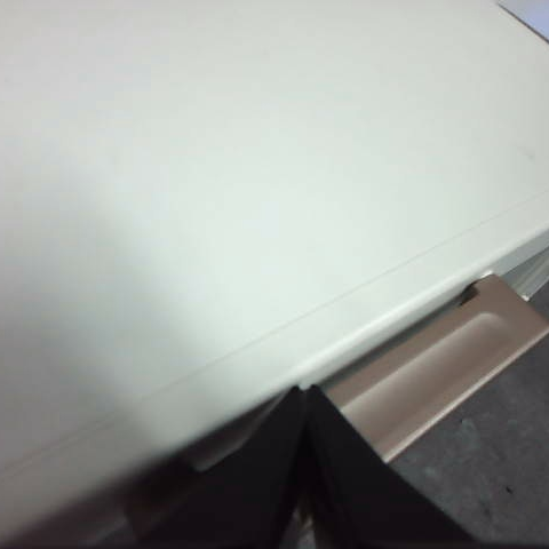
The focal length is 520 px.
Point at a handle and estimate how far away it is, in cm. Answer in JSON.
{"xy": [446, 361], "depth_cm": 15.1}
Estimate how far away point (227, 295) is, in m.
0.131
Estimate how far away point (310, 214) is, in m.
0.154
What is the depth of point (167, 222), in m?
0.141
